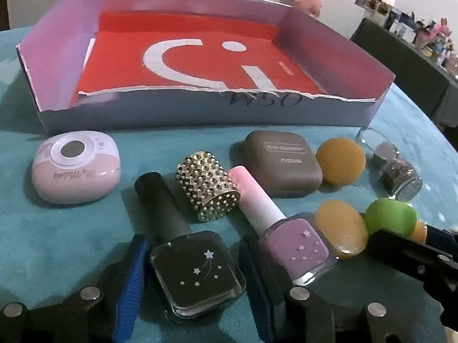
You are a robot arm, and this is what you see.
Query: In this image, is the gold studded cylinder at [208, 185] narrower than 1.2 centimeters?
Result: no
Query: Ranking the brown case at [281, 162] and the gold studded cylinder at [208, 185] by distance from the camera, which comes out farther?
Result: The brown case.
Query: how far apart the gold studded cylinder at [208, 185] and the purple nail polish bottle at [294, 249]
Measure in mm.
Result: I get 53 millimeters.
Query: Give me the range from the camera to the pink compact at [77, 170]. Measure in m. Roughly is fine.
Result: Estimated at 0.13 meters.
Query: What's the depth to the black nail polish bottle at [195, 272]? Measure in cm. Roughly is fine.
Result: Looks like 10 centimeters.
